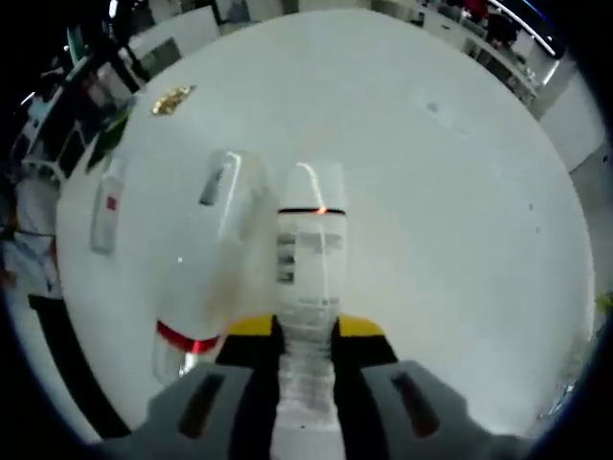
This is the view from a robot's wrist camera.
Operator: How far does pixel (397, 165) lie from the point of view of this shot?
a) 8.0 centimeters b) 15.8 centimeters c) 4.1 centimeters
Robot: b)
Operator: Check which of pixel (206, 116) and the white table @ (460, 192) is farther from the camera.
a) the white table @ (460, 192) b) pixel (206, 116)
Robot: b)
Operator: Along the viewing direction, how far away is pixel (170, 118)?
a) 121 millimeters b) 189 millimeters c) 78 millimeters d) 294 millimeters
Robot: b)
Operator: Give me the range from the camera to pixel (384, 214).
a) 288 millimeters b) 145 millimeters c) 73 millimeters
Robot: b)
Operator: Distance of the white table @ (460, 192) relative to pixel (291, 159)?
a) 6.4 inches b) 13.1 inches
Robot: a)
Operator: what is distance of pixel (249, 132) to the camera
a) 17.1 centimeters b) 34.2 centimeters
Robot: a)
